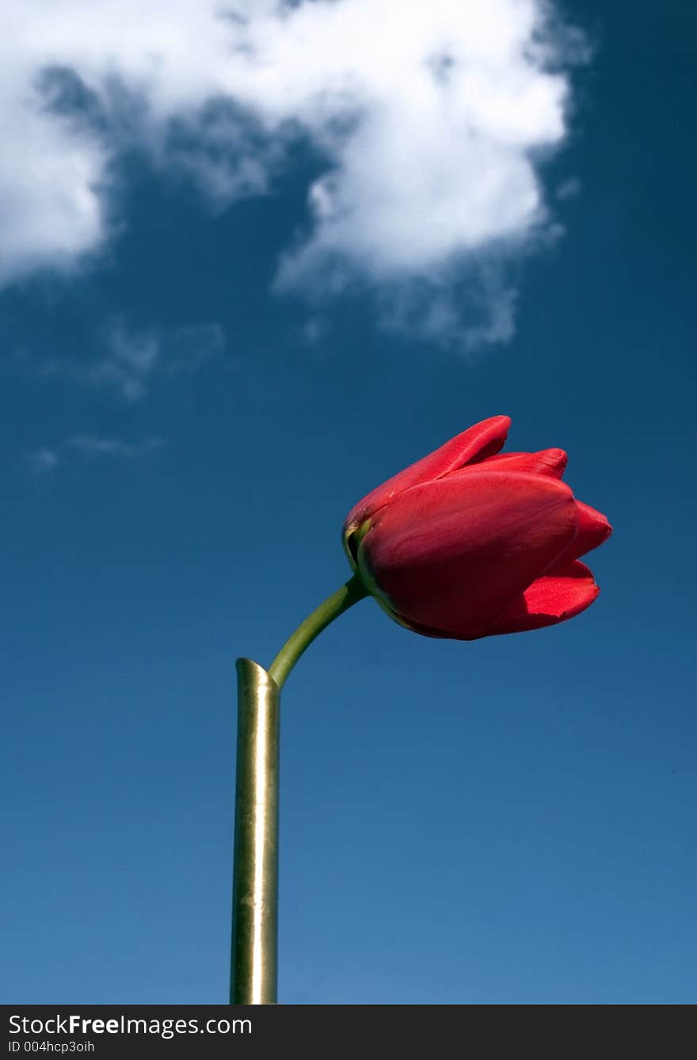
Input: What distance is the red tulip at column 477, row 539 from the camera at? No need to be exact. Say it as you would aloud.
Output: fourteen inches
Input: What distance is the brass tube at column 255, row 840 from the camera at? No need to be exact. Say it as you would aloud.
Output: twelve inches
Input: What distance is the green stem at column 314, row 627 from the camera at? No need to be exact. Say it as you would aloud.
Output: fourteen inches
